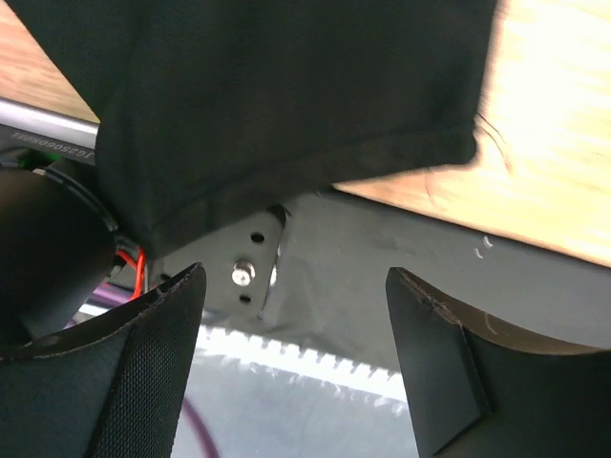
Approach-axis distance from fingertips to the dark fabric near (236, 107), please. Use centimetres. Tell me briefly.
About 4.2 centimetres, forward only.
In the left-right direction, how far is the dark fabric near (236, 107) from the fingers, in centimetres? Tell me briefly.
2.2 centimetres to the left, approximately.
